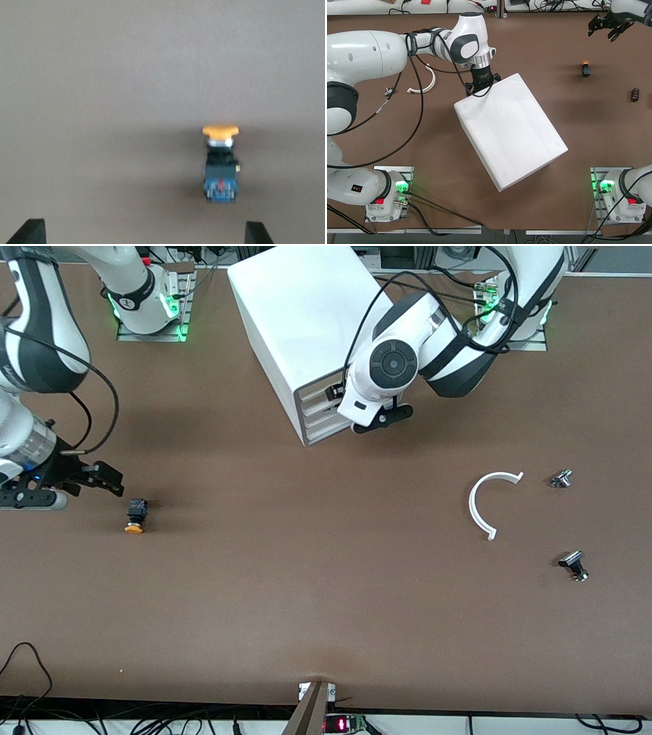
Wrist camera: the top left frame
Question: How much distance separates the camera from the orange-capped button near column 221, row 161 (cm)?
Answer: 36.2

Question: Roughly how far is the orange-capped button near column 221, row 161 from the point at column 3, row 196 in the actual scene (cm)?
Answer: 27.7

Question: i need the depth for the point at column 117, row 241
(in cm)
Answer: 41.8

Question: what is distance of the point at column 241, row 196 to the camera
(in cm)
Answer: 38.9

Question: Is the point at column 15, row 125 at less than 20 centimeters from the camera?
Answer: No

